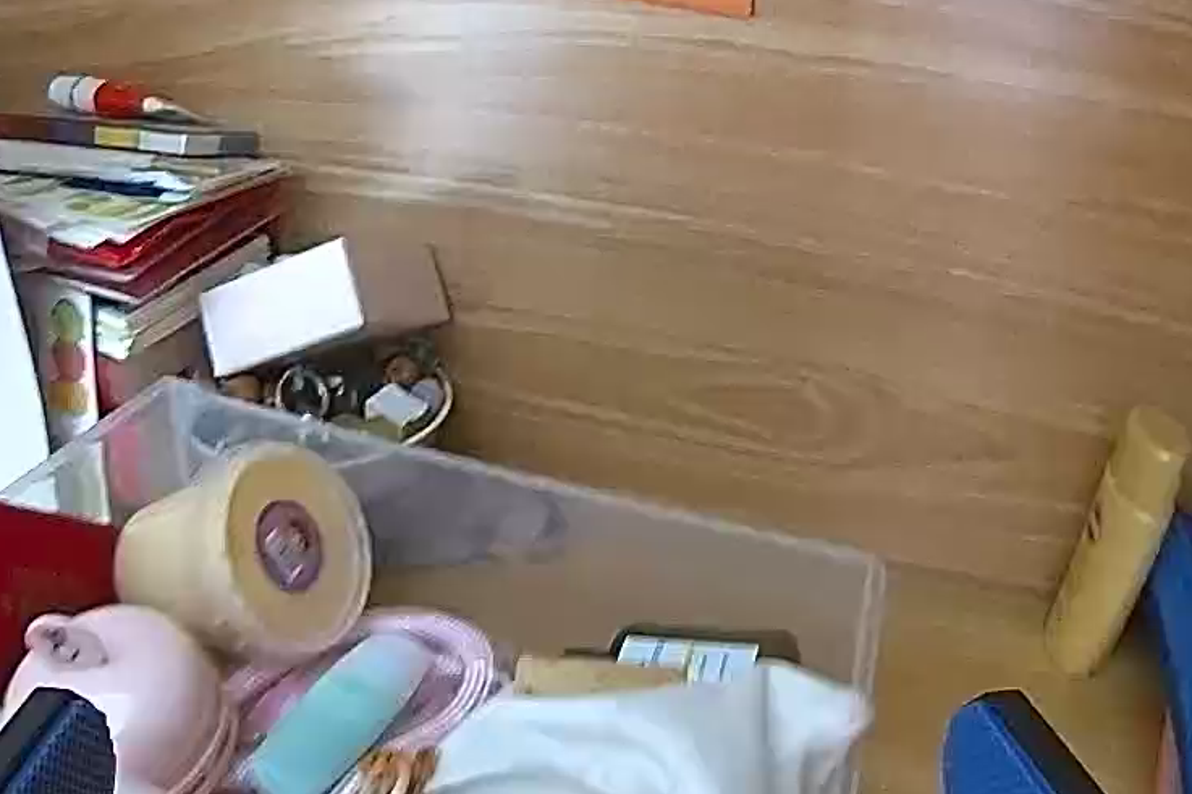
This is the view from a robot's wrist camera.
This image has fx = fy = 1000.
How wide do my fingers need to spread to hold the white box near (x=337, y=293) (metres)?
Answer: Best guess: 0.035 m.
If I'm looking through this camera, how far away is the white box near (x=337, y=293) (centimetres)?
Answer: 34.0 cm, roughly.
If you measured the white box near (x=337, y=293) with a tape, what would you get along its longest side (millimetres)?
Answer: 93 mm.
